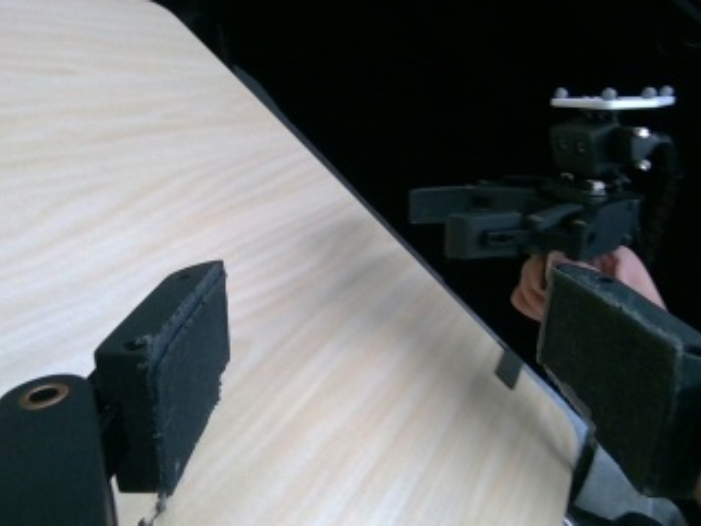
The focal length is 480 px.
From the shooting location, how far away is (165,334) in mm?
58

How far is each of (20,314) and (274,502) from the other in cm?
15.2

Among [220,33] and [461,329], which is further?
[220,33]

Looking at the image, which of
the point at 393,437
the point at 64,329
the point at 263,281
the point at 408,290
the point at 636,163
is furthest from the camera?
the point at 408,290

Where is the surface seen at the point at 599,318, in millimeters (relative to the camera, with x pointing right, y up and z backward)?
(44, -10, -84)

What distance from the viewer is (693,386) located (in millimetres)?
67

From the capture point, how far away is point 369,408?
30.4 cm

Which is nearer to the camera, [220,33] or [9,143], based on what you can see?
[9,143]

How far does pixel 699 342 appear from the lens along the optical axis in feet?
0.224

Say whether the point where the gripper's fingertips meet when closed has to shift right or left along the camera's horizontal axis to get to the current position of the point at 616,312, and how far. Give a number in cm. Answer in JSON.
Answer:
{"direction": "right", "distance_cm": 3.6}

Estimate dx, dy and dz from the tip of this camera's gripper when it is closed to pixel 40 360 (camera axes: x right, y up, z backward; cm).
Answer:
(-15.0, -3.7, -10.1)

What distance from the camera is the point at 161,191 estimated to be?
0.325 meters

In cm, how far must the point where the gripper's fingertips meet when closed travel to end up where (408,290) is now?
30.2

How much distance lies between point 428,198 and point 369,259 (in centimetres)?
9.7

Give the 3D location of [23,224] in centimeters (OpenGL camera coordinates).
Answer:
(-17.6, 2.1, -25.2)

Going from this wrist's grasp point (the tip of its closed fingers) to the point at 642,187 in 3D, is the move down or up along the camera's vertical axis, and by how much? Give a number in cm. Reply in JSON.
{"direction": "up", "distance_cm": 5.4}

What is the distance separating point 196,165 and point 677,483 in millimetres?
352

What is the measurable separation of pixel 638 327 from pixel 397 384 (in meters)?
0.268

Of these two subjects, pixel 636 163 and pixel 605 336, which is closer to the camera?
pixel 605 336

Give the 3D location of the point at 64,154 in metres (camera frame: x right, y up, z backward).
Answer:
(-0.182, 0.069, -0.299)

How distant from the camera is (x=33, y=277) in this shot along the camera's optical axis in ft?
0.778

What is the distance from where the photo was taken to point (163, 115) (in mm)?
381

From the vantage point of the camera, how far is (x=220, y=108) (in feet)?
1.424

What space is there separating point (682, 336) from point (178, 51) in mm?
494

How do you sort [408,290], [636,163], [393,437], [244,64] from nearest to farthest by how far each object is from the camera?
[636,163] < [393,437] < [408,290] < [244,64]

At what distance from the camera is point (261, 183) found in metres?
0.396

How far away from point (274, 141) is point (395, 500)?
323 millimetres
